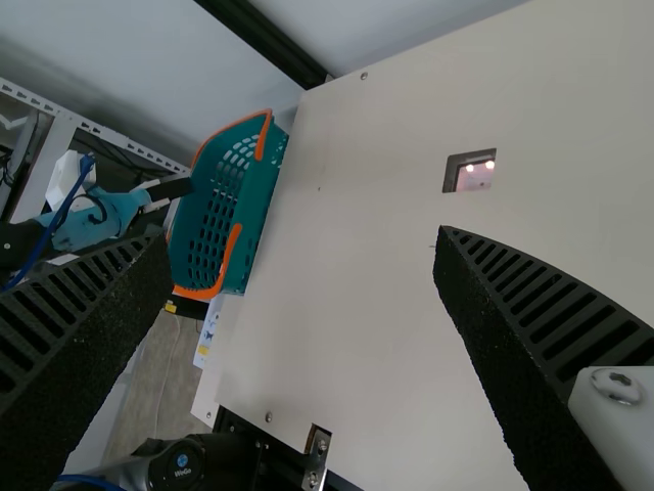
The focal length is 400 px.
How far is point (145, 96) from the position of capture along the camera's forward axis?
1120mm

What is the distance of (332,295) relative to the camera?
568 millimetres

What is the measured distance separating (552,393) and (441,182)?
0.457m

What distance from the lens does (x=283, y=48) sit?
0.718m

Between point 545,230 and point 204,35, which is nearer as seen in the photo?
point 545,230

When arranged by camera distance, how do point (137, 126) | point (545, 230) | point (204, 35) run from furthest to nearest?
point (137, 126) > point (204, 35) > point (545, 230)

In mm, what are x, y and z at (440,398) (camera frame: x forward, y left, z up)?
(413, -117, -158)

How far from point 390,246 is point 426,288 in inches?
3.23

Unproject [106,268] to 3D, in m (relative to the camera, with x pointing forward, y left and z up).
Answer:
(0.093, 0.052, -0.005)

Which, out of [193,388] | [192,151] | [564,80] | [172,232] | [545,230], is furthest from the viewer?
[193,388]

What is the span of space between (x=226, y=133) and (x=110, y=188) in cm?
55.2

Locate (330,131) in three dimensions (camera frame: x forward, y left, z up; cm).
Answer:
(69.5, -0.5, 19.7)

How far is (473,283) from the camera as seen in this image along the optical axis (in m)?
0.095

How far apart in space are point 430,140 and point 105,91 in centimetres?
103.0

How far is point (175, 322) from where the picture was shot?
2.436m

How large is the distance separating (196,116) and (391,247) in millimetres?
885

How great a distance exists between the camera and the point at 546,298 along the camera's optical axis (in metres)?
0.080

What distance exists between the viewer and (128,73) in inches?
40.06

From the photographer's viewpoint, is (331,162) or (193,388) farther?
(193,388)

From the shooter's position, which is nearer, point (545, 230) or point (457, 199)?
point (545, 230)

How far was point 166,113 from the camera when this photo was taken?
1.192 metres

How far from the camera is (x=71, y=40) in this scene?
0.926 meters

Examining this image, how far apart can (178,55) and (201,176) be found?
27.2cm
